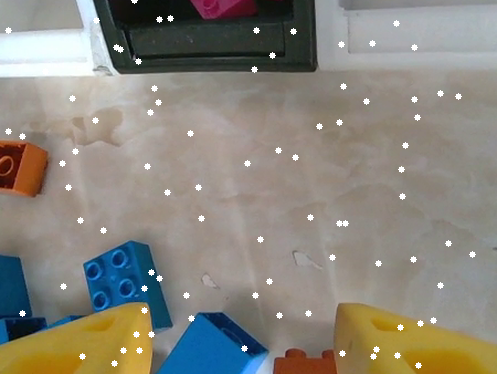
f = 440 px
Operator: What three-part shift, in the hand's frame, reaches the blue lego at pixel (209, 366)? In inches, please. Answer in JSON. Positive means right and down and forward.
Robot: {"right_in": -0.6, "down_in": 3.5, "forward_in": 2.4}
